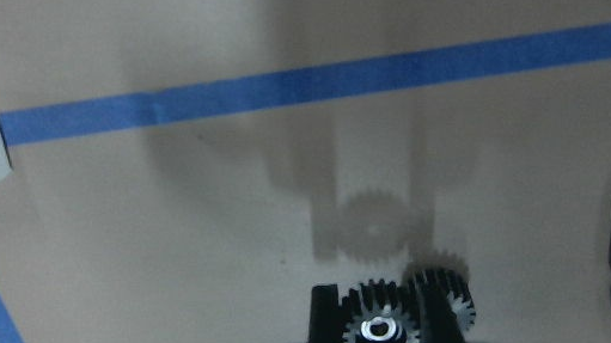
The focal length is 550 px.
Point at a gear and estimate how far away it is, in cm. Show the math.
Location: (457, 285)
Opposite edges: (416, 272), (475, 313)
Span in pixels = √((475 - 416)² + (313 - 272)²) = 72 px
Real span ≈ 2.1 cm
Depth = focal length · real span / span in pixels = 550 · 2.1 / 72 = 16.0 cm
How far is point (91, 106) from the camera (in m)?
0.148
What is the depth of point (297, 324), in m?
0.181
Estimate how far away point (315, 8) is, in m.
0.139
